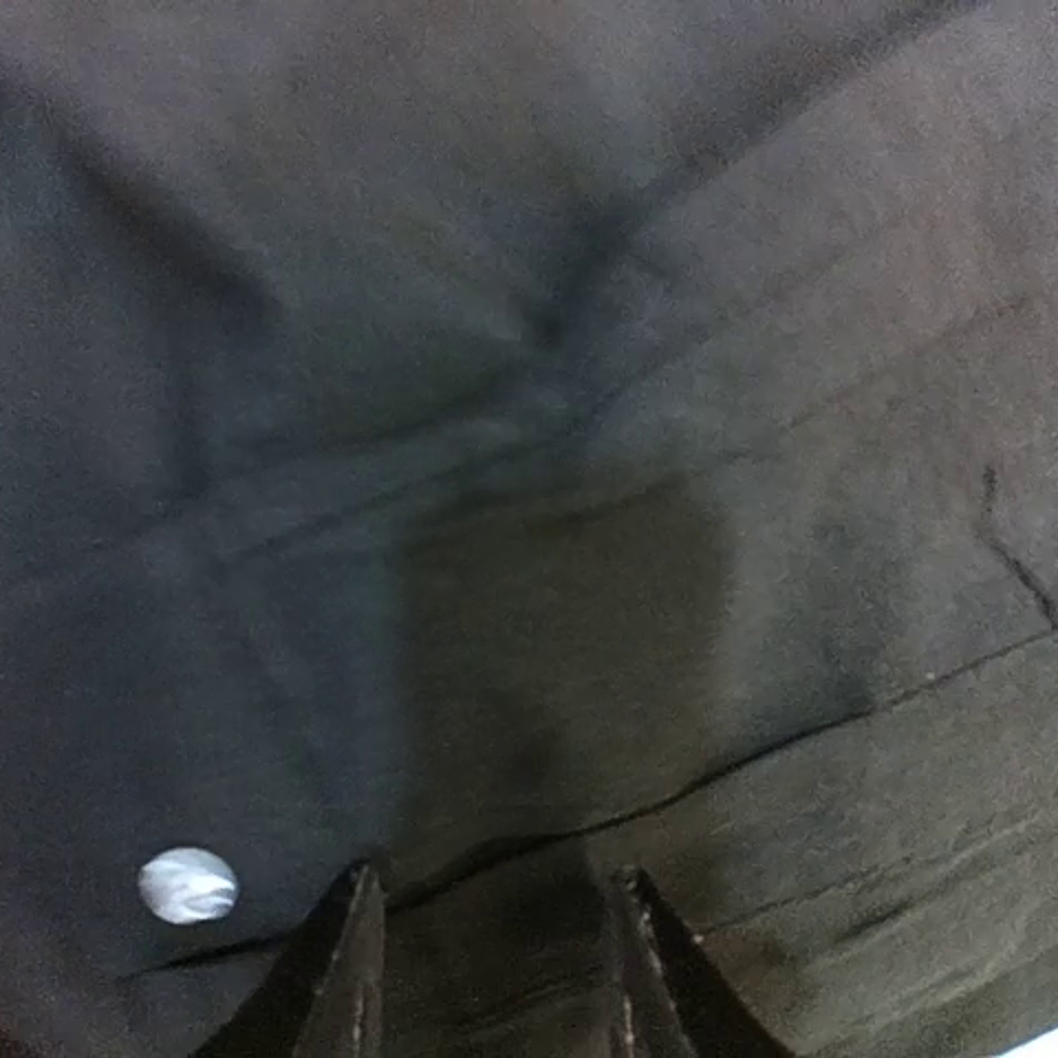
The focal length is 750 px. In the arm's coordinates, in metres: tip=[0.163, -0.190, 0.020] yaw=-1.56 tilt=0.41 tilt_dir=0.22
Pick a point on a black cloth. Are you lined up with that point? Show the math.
Black cloth: pixel (519, 450)
Spot straight below the gripper: (498, 877)
Gap right in the picture ≈ 0.003 m
Gap up in the picture ≈ 0.061 m
Picture right, in the arm's axes = (cos(yaw), sin(yaw)) = (cos(-1.56), sin(-1.56)) = (0.011, -1.000)
Picture up, in the arm's axes = (-sin(yaw), cos(yaw)) = (1.000, 0.011)
Move = gap right * picture right + gap up * picture up = 0.003 * (0.011, -1.000) + 0.061 * (1.000, 0.011) = (0.061, -0.002) m
Target = tip + move = (0.163, -0.190) + (0.061, -0.002) = (0.224, -0.192) m
Length of the move = sqrt(0.061^2 + (-0.002)^2) = 0.061 m
Lined up (within 0.02 m)? 0.061 >= 0.02, so no
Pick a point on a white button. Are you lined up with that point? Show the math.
White button: pixel (190, 887)
Spot straight below the gripper: (498, 877)
Gap right in the picture ≈ -0.047 m
Gap up in the picture ≈ -0.005 m
Picture right, in the arm's axes = (cos(yaw), sin(yaw)) = (cos(-1.56), sin(-1.56)) = (0.011, -1.000)
Picture up, in the arm's axes = (-sin(yaw), cos(yaw)) = (1.000, 0.011)
Move = gap right * picture right + gap up * picture up = -0.047 * (0.011, -1.000) + (-0.005) * (1.000, 0.011) = (-0.006, 0.047) m
Target = tip + move = (0.163, -0.190) + (-0.006, 0.047) = (0.157, -0.143) m
Length of the move = sqrt((-0.006)^2 + 0.047^2) = 0.047 m
Lined up (within 0.02 m)? 0.047 >= 0.02, so no
